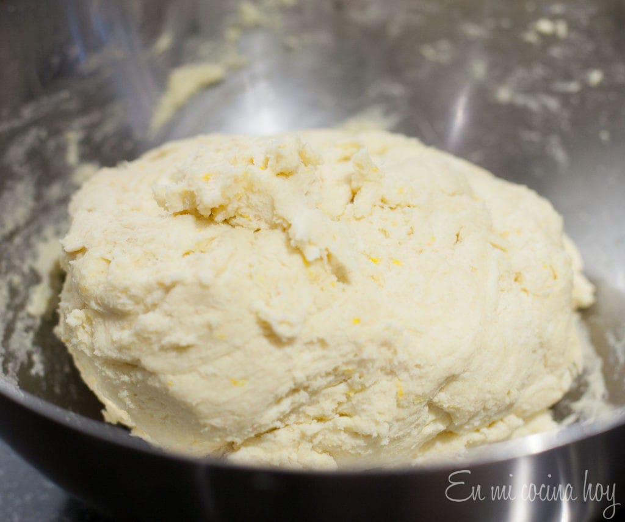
- Range to the lump of dough on bowl side @ (x=320, y=298)? Use inches.
- Approx. 10.6 inches
- Determine the distance from the spot at (x=469, y=338) to the lump of dough on bowl side @ (x=320, y=298). Use inches.
- Approx. 1.9 inches
- How far is it from the spot at (x=392, y=279) over to the spot at (x=403, y=186)? Use inches.
- Approx. 1.4 inches
- Depth estimate for the spot at (x=403, y=186), please. Use inches.
- Approx. 11.8 inches
- Please tell me the depth of the spot at (x=469, y=338) as seen from the camera. Use inches.
- Approx. 11.0 inches
- Guess how far the spot at (x=392, y=279) is from the lens. Use inches.
- Approx. 11.1 inches
- What's the camera's distance to the spot at (x=409, y=288)? Use inches.
- Approx. 11.1 inches
